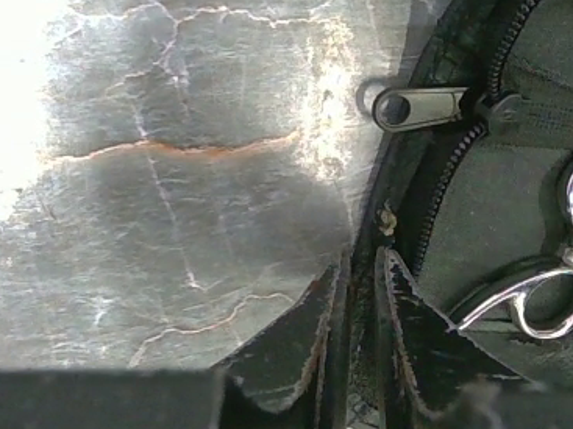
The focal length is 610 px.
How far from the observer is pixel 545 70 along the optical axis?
13.9 cm

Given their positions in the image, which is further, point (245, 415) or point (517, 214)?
point (517, 214)

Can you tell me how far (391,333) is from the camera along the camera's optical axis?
11.0cm

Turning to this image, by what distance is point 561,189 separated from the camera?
151 mm

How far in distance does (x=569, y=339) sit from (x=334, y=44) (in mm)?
112

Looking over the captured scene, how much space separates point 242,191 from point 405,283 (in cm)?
4.2

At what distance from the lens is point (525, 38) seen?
134mm

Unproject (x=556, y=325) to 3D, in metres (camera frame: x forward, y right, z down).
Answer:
(0.169, 0.078, 0.032)

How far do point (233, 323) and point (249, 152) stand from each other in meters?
0.043

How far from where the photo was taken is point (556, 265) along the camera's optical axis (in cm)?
15.8

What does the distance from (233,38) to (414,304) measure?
0.065m

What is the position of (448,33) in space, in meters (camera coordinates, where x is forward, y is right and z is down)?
(0.133, 0.037, -0.041)

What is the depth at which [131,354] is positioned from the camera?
14.8 centimetres

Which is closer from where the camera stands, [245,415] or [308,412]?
[245,415]

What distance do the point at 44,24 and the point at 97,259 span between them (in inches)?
1.94

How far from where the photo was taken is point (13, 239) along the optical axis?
132 millimetres

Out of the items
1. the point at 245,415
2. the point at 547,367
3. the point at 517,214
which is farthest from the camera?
the point at 547,367

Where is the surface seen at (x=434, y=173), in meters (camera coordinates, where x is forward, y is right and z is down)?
(0.142, 0.035, -0.010)

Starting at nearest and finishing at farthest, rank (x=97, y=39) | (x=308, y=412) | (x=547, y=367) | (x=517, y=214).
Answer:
(x=308, y=412) → (x=97, y=39) → (x=517, y=214) → (x=547, y=367)

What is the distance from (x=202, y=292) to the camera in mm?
146

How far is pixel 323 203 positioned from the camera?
14.5cm

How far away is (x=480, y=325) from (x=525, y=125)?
0.193 ft
